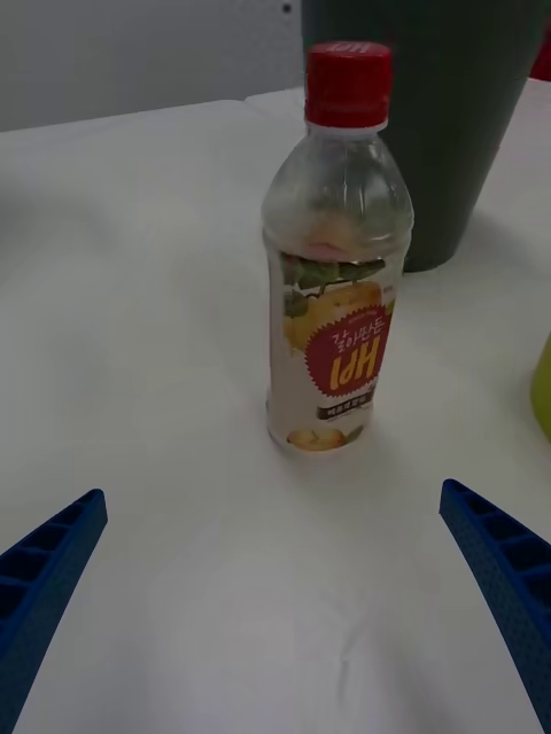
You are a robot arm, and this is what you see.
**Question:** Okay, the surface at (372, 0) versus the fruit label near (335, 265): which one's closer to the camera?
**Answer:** the fruit label near (335, 265)

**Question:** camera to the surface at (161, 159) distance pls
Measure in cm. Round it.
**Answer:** 66 cm

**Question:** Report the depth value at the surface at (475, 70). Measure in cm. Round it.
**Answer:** 30 cm

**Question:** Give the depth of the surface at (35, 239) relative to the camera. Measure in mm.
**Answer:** 473 mm

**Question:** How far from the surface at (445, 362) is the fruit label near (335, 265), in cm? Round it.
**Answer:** 20 cm

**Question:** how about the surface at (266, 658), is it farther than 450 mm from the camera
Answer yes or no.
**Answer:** no

